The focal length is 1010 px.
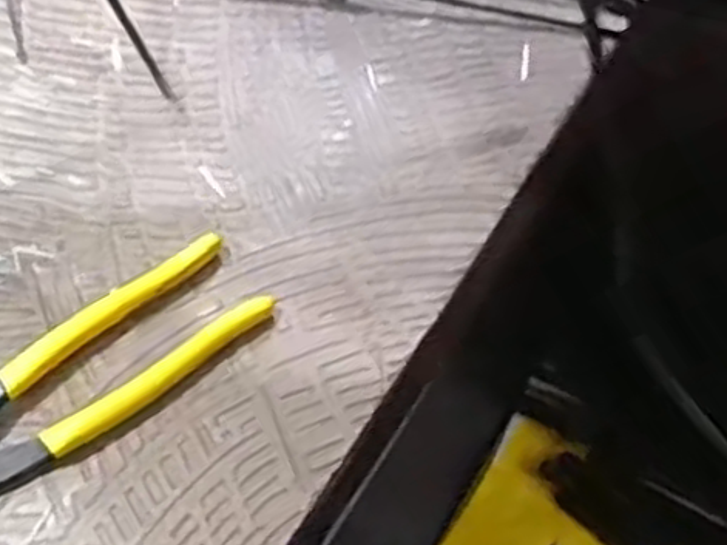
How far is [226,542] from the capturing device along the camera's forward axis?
1.231ft

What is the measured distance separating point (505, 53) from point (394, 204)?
104 millimetres

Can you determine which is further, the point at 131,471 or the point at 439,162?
the point at 439,162

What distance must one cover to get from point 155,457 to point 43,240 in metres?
0.11

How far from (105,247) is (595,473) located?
939 millimetres

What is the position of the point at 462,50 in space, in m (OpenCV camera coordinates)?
(0.047, -0.107, 0.501)

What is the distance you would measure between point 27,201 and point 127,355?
3.40 inches

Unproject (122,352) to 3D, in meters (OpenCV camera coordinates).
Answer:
(-0.100, 0.033, 0.409)

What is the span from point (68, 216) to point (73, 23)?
10.8cm

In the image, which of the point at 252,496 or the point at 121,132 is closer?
the point at 252,496

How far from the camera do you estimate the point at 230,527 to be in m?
0.38

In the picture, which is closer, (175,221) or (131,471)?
(131,471)

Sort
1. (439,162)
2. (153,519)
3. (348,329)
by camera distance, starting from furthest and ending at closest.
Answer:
(439,162)
(348,329)
(153,519)

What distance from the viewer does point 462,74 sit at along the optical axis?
1.625 feet

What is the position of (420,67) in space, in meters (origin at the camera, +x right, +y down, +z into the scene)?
(0.026, -0.097, 0.493)

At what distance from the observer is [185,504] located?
1.250ft

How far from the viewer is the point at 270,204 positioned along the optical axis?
17.55 inches

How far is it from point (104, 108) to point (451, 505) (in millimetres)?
854

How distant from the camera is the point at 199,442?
393mm

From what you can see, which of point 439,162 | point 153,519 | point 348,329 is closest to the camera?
point 153,519

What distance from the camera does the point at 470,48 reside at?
502 mm

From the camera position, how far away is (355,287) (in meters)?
0.43

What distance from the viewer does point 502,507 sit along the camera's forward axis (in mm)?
1225
